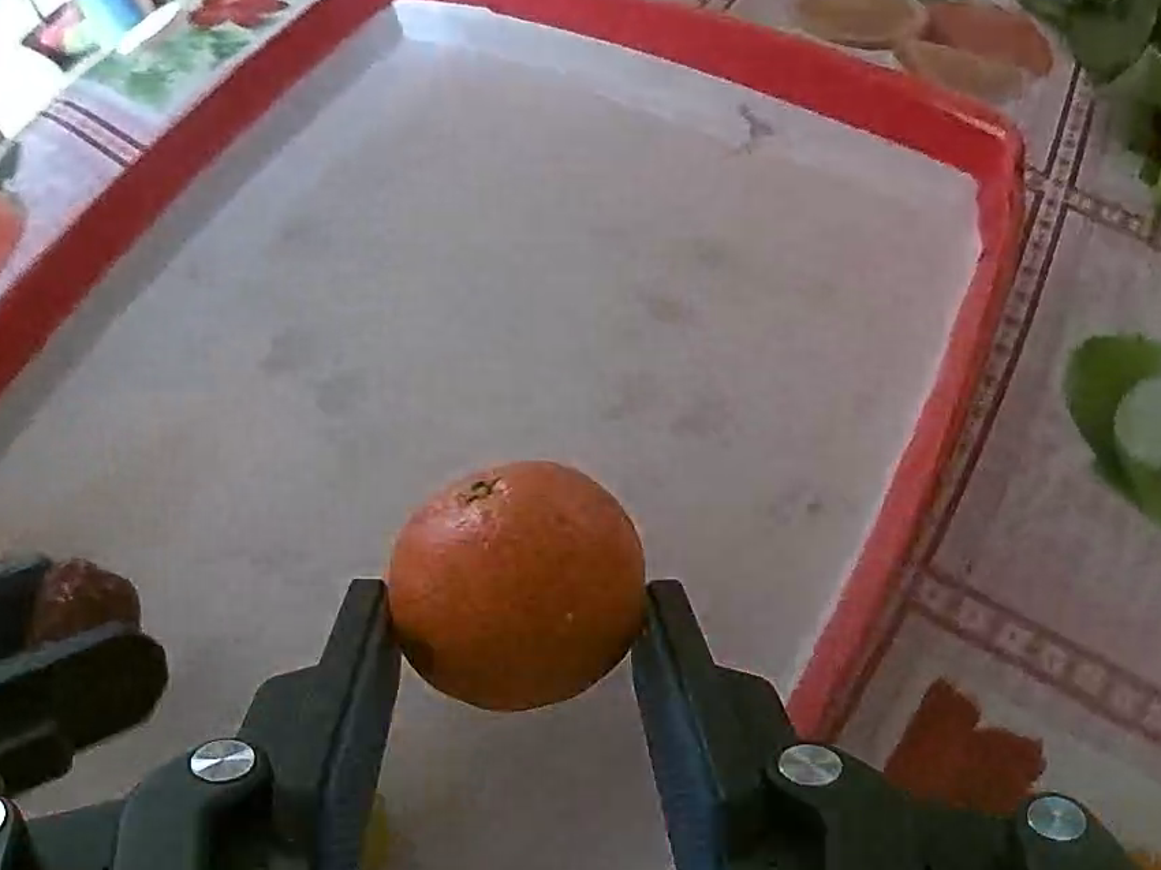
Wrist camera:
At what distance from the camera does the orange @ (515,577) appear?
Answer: 104 mm.
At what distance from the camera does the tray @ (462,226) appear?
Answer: 207 mm.
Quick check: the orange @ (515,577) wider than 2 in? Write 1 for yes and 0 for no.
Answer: 0
